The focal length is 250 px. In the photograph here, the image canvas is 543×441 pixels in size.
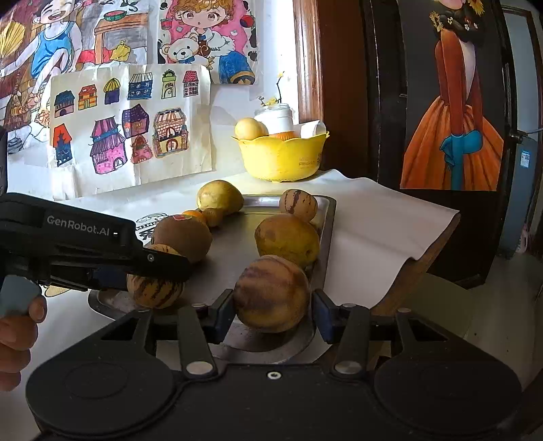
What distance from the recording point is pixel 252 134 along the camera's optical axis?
47.3cm

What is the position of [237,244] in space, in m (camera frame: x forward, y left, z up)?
(0.295, 0.044, -0.011)

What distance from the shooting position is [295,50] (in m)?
0.531

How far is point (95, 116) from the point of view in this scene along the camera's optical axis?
36.7cm

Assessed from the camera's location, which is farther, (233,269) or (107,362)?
(233,269)

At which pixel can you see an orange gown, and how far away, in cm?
(426, 149), 72.4 cm

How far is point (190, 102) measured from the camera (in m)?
0.487

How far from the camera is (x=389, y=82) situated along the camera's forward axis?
24.56 inches

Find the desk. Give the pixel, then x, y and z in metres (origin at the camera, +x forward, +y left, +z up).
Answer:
[390, 217], at (0.347, -0.171, 0.025)

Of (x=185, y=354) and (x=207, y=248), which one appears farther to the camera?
(x=207, y=248)

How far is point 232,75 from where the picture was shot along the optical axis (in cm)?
52.4

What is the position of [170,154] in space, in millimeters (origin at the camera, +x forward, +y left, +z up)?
(499, 226, 174)

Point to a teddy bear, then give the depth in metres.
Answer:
[185, 52], 0.434 metres

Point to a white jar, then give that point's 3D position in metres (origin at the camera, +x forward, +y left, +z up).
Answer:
(276, 117), at (0.484, -0.003, 0.241)

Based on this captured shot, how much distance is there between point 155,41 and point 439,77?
865mm

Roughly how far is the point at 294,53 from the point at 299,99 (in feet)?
0.448

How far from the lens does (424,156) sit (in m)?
0.734

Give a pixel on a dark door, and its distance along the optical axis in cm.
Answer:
(384,102), 65.2 cm

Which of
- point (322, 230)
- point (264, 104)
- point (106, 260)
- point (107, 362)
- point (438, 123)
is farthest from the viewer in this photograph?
point (438, 123)

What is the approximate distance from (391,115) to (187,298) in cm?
77.0

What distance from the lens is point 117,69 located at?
0.351 meters

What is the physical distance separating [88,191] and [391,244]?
1.736 feet
